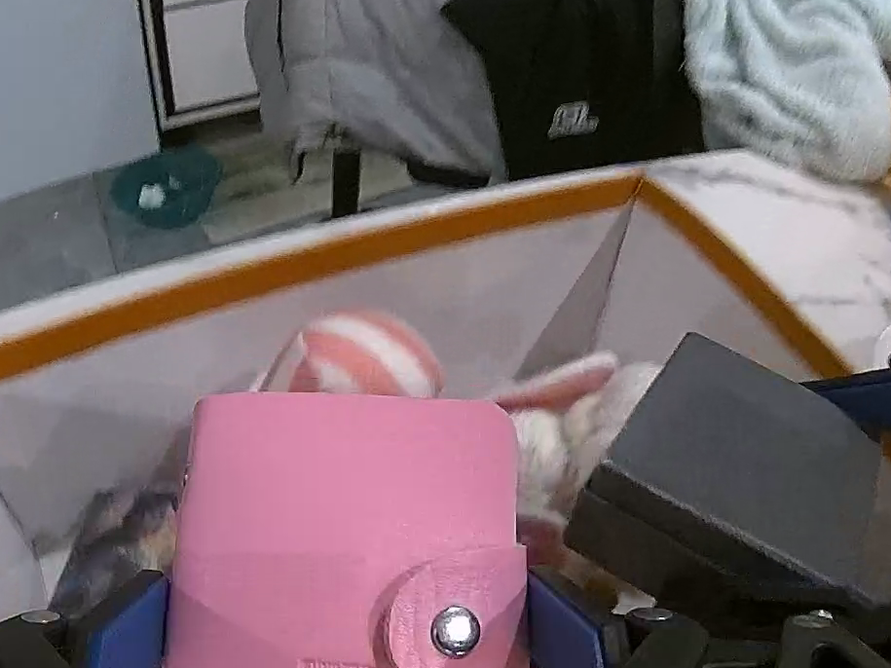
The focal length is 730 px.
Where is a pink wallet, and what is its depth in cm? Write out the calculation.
Pixel: (347, 536)
Edge pixels: (170, 598), (524, 598)
Size in pixels = 524 − 170 = 354 px
Actual size ≈ 6.7 cm
Depth = focal length × actual size / size in pixels = 730 × 6.7 / 354 = 13.8 cm
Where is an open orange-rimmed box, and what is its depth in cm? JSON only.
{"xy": [715, 248], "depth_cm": 26.2}
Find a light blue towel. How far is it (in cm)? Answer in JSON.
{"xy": [790, 49], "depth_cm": 50.4}
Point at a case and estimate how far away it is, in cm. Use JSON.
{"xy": [741, 477], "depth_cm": 15.4}
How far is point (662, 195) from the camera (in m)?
0.279
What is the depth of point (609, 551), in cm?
17.0
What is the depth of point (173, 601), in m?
0.133
